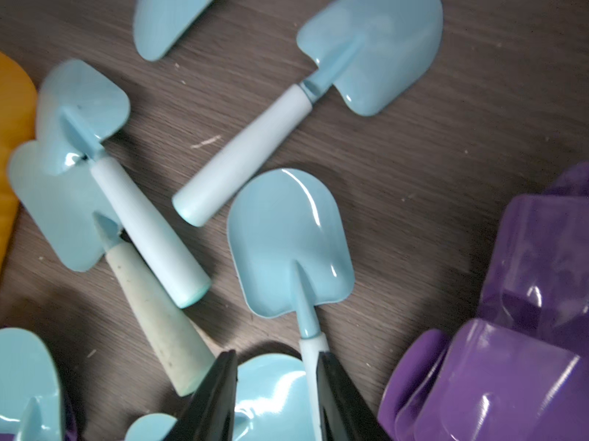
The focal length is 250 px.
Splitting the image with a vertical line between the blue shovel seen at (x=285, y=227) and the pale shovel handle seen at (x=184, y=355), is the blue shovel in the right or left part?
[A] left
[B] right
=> B
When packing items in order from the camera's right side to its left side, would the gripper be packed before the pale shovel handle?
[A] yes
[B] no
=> A
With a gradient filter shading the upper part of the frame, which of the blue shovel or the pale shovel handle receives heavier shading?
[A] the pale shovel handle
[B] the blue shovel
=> B
